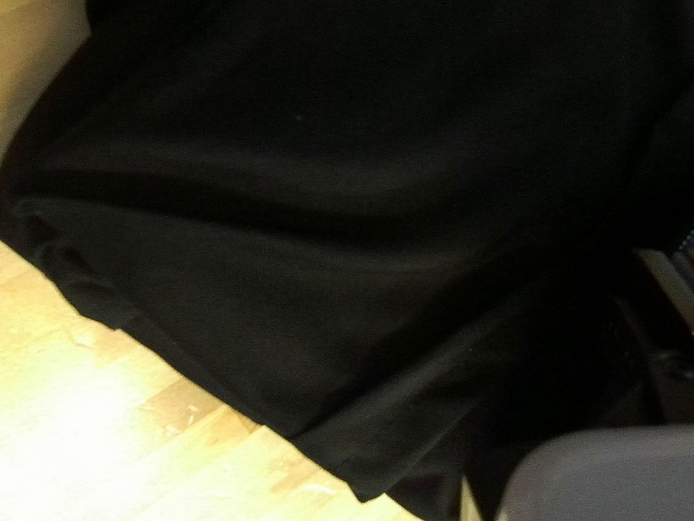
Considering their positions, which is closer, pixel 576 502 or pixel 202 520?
pixel 576 502

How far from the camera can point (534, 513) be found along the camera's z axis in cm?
7.1

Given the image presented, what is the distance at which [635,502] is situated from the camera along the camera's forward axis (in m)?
0.069

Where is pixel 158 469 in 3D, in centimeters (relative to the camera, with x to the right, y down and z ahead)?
(-9.5, 10.7, 33.2)

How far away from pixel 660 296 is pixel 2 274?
9.60 inches

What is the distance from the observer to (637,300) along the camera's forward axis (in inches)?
5.42

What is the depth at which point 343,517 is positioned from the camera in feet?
1.361

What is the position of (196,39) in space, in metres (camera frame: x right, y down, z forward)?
(-0.042, -0.063, 0.182)

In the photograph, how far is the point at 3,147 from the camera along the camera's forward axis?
0.247m

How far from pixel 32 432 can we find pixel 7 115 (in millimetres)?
139

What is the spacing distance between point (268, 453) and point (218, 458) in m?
0.030

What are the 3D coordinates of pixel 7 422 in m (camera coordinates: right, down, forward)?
(-0.145, 0.069, 0.286)

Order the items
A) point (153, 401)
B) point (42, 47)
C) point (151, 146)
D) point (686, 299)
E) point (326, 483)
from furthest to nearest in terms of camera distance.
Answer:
1. point (326, 483)
2. point (153, 401)
3. point (42, 47)
4. point (151, 146)
5. point (686, 299)

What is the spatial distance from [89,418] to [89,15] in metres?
0.178

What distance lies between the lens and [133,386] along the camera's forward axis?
308 millimetres

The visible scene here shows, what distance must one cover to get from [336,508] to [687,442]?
1.189ft

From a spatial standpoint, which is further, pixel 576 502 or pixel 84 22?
pixel 84 22

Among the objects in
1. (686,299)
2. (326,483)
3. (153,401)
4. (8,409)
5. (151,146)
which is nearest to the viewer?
(686,299)

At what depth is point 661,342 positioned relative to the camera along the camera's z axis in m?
0.124

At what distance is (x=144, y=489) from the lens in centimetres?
33.3

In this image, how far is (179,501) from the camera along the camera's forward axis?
346mm

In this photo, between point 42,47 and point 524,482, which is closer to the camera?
point 524,482

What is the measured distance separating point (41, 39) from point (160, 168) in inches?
3.93
